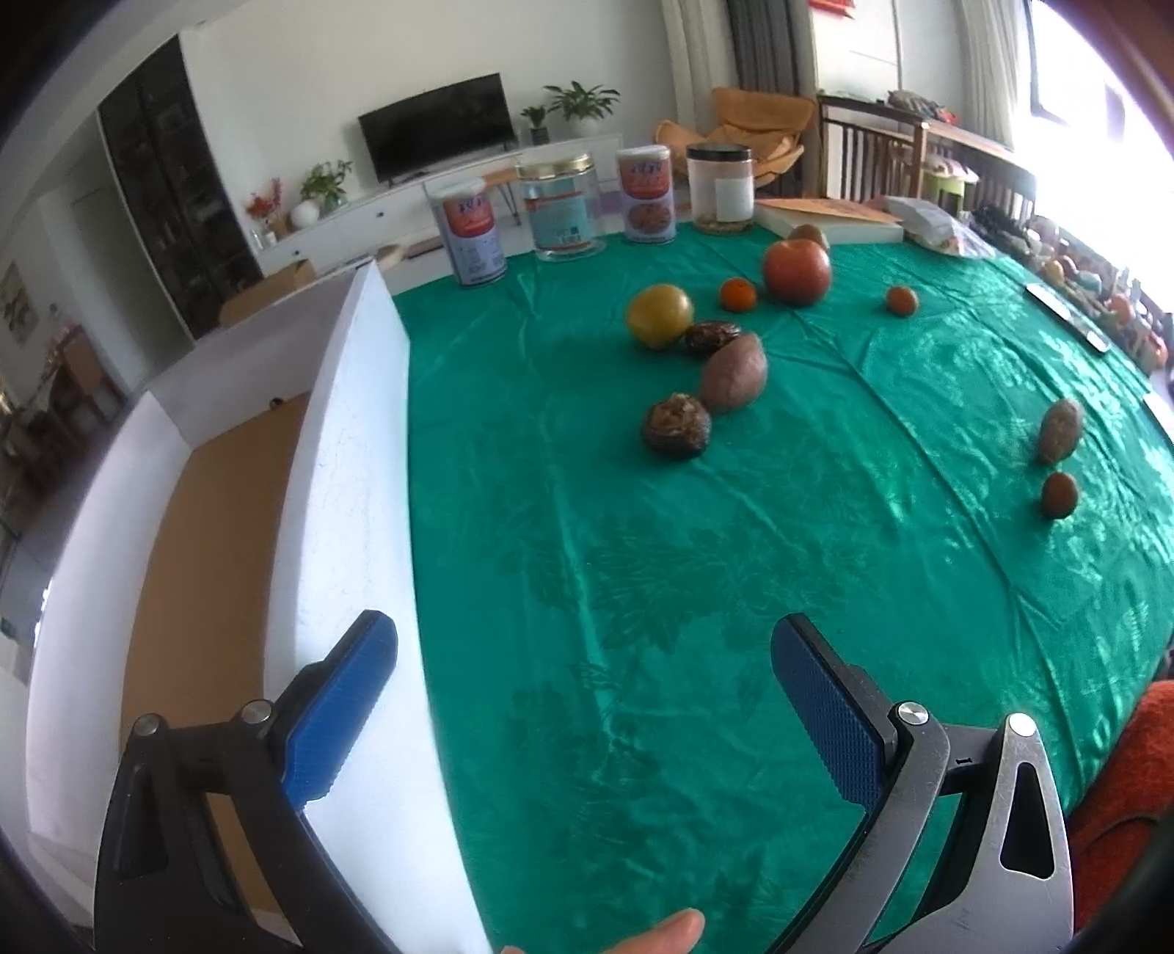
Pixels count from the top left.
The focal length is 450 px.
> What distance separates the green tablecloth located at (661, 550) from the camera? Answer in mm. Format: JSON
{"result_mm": 231}
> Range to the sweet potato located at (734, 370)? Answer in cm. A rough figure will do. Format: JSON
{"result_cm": 26}
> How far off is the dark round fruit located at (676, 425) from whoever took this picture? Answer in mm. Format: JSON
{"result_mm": 257}
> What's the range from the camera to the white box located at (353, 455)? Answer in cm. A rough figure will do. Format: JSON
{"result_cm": 21}
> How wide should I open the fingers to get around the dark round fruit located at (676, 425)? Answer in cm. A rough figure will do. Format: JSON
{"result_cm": 4}
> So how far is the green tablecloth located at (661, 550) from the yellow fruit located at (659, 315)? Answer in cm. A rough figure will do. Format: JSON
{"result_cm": 18}
